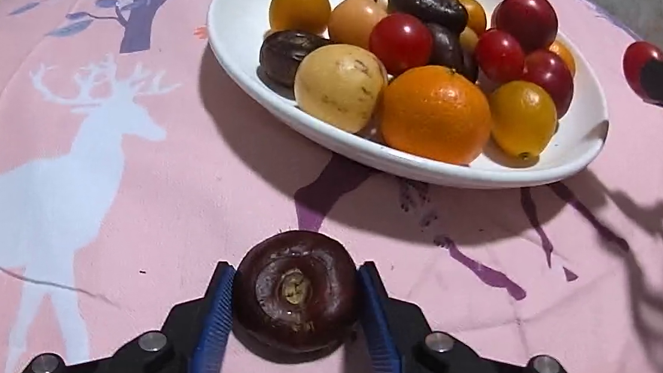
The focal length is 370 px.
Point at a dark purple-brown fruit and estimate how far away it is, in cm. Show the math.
Position in the image: (294, 285)
Edge pixels: (234, 292), (356, 292)
Size in the image = 356 − 234 = 122 px
Actual size ≈ 3.8 cm
Distance from the camera = focal length × actual size ÷ size in the image = 370 × 3.8 ÷ 122 = 11.5 cm
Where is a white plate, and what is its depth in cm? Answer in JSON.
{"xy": [238, 23], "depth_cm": 20.3}
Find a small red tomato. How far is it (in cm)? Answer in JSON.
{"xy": [501, 58], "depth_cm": 16.3}
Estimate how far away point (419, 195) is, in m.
0.155
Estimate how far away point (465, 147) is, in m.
0.131
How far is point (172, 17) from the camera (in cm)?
25.8
